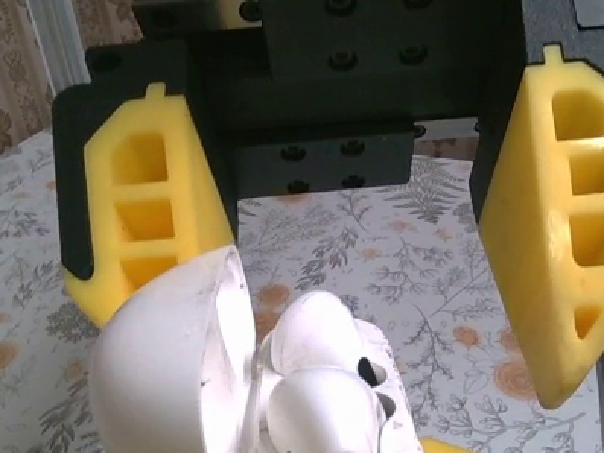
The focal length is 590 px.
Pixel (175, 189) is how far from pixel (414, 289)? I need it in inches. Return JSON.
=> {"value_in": 16}
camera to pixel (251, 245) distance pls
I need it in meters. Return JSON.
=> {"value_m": 0.57}
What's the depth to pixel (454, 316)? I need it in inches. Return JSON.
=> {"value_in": 19}
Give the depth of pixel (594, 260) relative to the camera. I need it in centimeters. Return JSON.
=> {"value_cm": 11}
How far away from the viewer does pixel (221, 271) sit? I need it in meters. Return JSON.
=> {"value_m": 0.08}
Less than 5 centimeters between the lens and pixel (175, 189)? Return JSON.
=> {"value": false}
